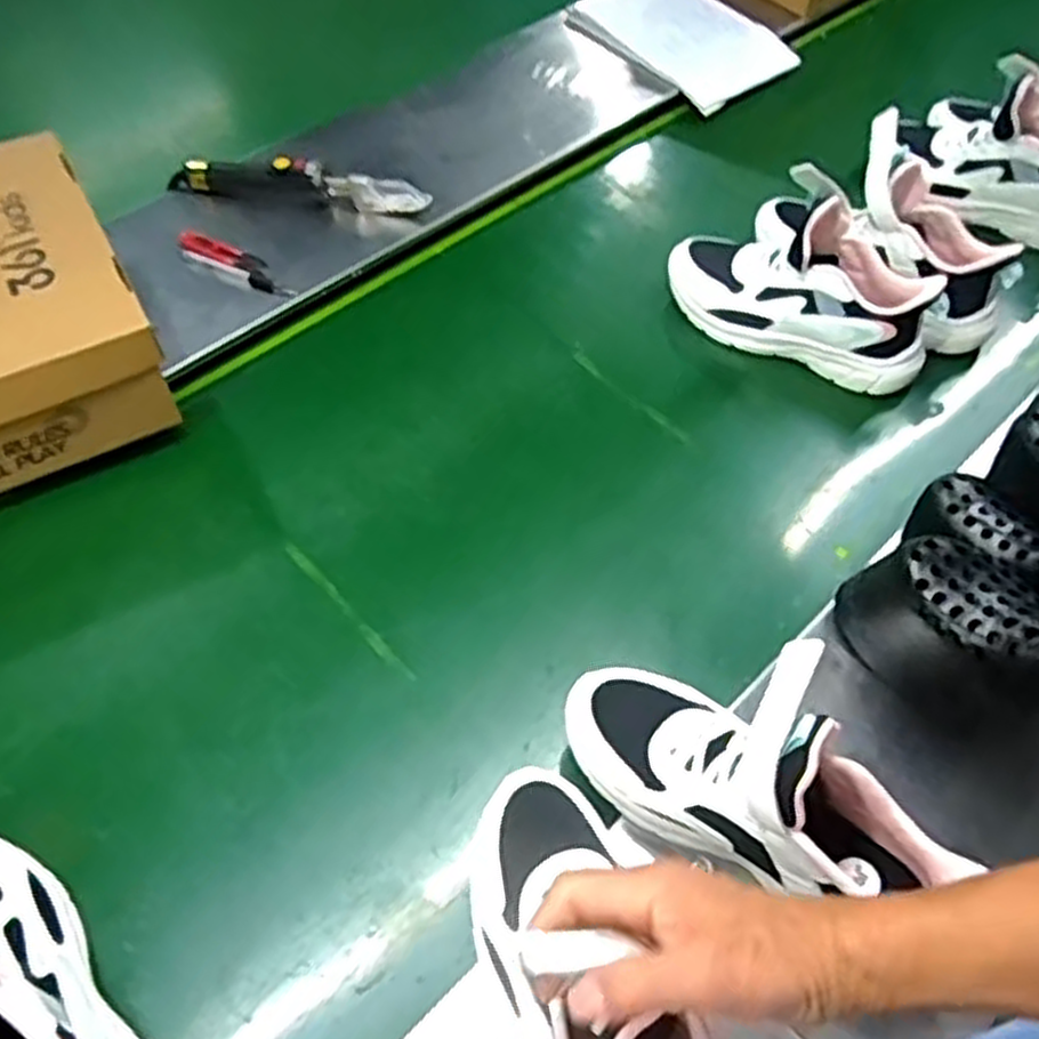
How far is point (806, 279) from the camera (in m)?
0.785
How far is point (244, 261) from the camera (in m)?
0.891
